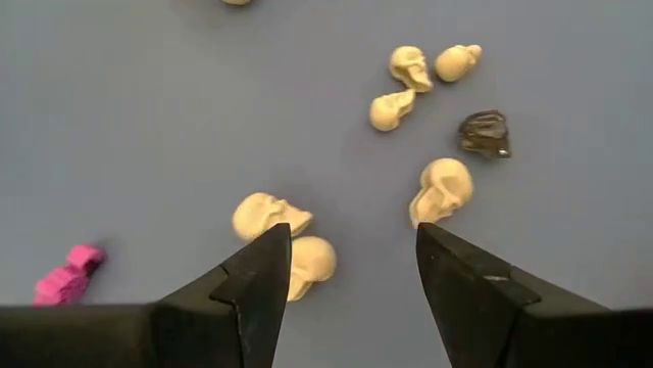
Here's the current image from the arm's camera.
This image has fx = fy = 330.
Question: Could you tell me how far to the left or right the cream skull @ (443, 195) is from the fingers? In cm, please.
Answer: 4.0 cm right

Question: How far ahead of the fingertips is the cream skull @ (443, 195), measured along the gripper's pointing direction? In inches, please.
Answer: 1.3 in

